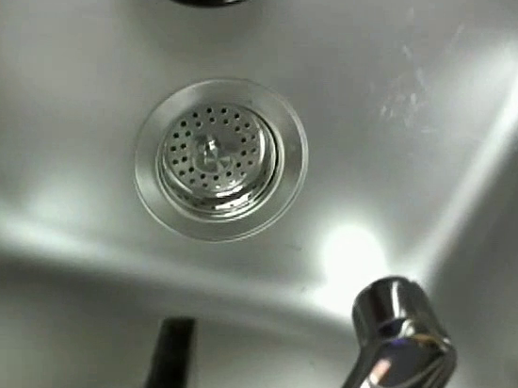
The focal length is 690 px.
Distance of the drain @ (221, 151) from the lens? Approximately 0.483 metres.
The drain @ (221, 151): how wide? Roughly 0.121 metres.
